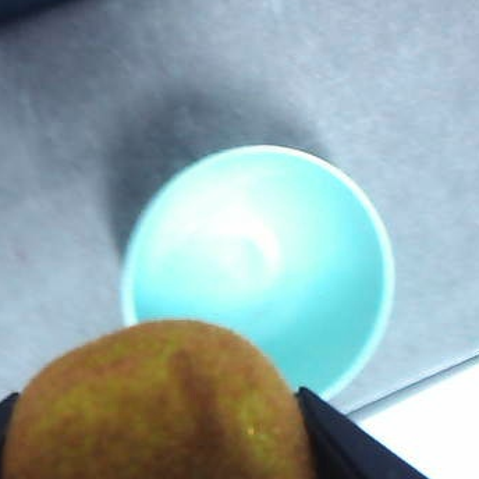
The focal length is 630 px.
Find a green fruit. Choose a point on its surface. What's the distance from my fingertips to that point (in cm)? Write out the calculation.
Where the fingertips would meet: pixel (167, 409), depth ≈ 12.3 cm
Green fruit: pixel (159, 457), depth ≈ 8.6 cm
Forward = object depth − fingertip depth = 8.6 − 12.3 = -3.7 cm
Right of the fingertips ≈ -0.1 cm
Down from the fingertips ≈ -0.3 cm
Total distance = √(forward² + right² + down²) = √((-3.7)² + (-0.1)² + (-0.3)²) = 3.7 cm
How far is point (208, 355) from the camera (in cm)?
9.8
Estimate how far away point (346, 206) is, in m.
0.301
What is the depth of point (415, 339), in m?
0.352
